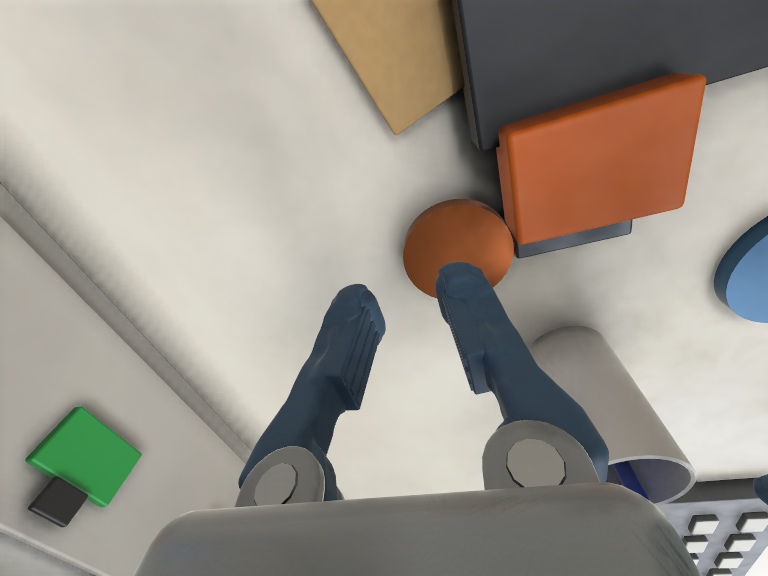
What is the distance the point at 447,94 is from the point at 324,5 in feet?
0.240

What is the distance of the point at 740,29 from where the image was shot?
14.2 cm

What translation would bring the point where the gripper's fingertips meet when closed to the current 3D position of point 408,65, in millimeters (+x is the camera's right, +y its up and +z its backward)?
(4, 120, -52)

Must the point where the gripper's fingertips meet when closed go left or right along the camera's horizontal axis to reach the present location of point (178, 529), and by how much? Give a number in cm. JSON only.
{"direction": "left", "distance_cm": 4.0}

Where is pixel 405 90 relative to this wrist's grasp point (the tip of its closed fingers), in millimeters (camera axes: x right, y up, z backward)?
(2, 111, -58)

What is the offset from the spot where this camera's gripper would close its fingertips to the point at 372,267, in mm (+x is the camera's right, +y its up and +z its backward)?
(-18, 20, -137)

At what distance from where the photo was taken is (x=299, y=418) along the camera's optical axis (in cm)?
8.3

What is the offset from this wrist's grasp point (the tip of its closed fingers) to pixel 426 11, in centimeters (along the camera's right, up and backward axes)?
(1.1, 13.7, -3.9)

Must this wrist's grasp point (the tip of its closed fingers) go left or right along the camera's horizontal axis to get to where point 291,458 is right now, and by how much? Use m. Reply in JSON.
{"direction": "left", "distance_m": 0.029}

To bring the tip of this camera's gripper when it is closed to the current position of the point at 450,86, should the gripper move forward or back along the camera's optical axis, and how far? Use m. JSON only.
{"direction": "forward", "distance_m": 0.056}

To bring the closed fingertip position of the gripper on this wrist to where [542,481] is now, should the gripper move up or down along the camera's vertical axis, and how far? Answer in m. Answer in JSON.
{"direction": "down", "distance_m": 0.027}

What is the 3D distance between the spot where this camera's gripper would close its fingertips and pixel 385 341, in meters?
0.186

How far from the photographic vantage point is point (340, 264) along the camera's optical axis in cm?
26.0

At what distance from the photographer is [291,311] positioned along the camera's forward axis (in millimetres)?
290

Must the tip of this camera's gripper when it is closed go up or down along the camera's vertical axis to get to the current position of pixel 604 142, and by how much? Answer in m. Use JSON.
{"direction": "up", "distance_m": 0.070}

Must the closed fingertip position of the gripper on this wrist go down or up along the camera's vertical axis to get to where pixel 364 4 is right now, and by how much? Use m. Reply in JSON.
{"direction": "up", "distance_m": 0.141}

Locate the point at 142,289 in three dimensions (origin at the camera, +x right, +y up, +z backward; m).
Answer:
(-0.206, -0.001, -0.287)

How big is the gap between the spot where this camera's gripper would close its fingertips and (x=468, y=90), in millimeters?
118

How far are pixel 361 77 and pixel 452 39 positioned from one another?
1.92 inches

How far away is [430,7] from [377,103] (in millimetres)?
48
